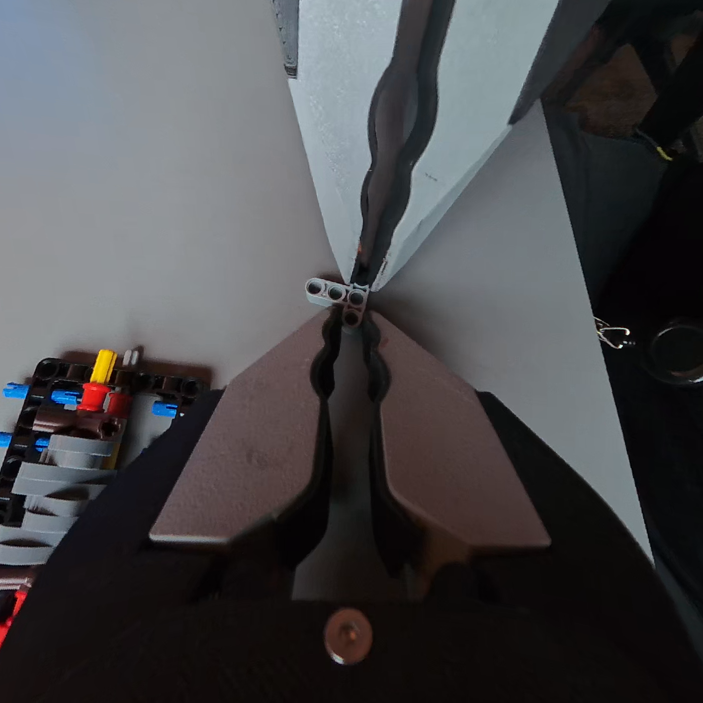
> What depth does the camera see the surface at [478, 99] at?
The depth of the surface at [478, 99] is 10.7 centimetres.
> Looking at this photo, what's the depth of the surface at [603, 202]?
The surface at [603, 202] sits 28.8 centimetres from the camera.
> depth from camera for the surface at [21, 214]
Measured from the camera, the surface at [21, 214] is 15.7 centimetres away.
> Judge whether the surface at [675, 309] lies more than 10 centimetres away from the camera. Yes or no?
Yes.
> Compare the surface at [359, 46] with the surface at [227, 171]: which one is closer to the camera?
Comparing the surface at [359, 46] with the surface at [227, 171], the nearer to the camera is the surface at [359, 46].
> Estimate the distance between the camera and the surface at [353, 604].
From the viewpoint of this photo, the surface at [353, 604] is 5.3 centimetres away.
